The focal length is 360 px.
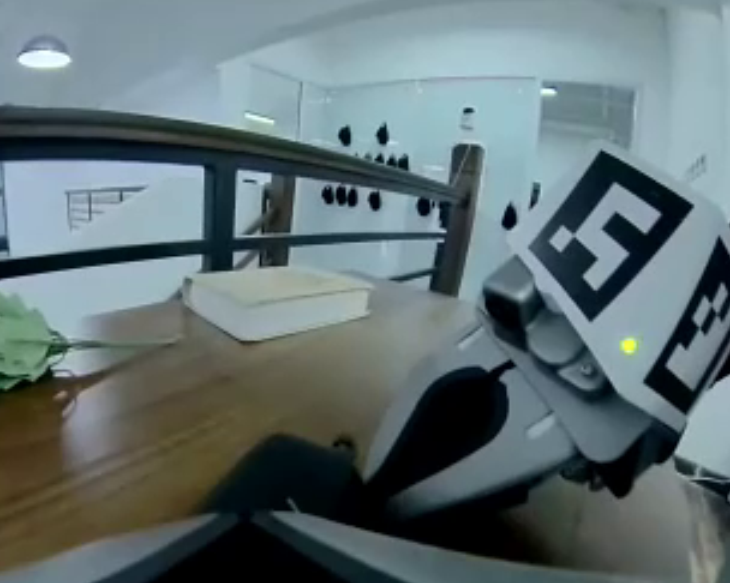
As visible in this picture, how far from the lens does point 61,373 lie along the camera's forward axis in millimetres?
228

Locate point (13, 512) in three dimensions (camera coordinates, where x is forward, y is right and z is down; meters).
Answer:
(0.102, -0.167, 0.111)

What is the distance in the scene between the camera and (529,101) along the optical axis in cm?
355.3

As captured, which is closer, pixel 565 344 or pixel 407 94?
pixel 565 344

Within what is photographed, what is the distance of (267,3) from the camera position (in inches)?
93.52

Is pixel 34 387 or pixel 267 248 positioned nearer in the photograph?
pixel 34 387

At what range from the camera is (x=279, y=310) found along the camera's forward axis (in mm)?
392

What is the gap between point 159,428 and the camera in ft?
0.665

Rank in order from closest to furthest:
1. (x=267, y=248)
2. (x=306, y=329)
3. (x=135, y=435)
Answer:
(x=135, y=435), (x=306, y=329), (x=267, y=248)

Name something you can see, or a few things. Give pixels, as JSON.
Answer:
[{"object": "black glasses case", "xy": [286, 471]}]

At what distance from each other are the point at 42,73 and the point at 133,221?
369.9cm

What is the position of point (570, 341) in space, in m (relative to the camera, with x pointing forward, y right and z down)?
(0.142, 0.081, 0.018)

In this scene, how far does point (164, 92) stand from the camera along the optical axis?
3.426 meters

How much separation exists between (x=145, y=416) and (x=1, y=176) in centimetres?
622.4

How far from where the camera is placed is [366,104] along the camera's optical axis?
4.317 meters

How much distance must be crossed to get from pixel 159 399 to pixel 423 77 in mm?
4496

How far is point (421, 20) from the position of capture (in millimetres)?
3395

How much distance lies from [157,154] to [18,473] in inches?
22.03
